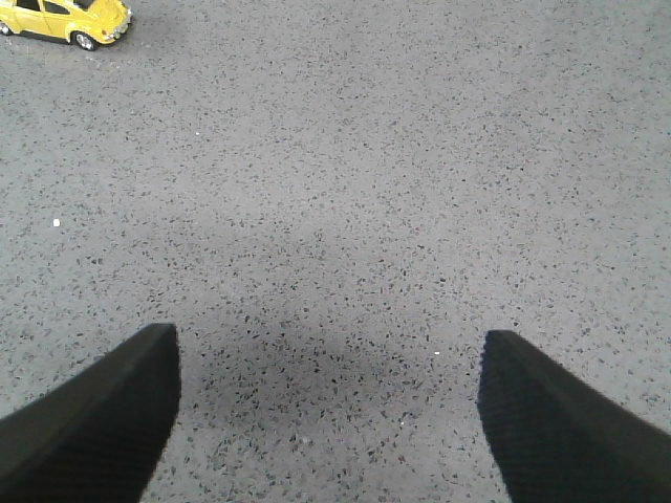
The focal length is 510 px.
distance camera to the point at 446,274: 29.9 cm
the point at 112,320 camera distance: 28.0 cm
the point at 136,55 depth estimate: 38.6 cm
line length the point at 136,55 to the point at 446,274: 27.7 cm
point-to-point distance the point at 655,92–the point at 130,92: 37.8 cm
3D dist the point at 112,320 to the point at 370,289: 14.1 cm
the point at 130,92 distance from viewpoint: 36.7 cm
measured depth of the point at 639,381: 27.0 cm
